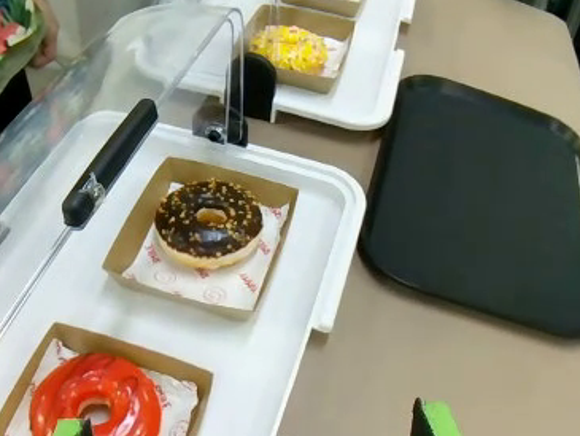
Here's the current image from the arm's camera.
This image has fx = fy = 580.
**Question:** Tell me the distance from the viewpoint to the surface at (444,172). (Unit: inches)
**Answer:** 24.3

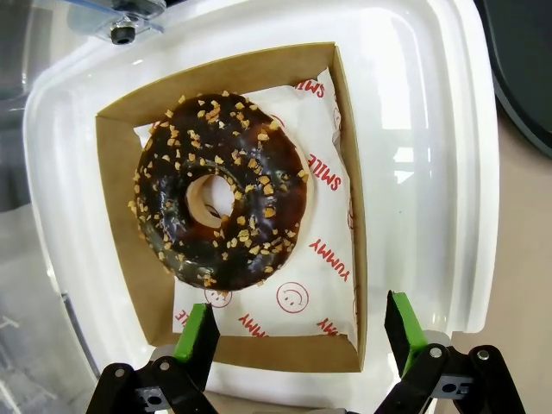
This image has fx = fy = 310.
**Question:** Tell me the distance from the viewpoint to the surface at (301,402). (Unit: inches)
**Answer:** 7.3

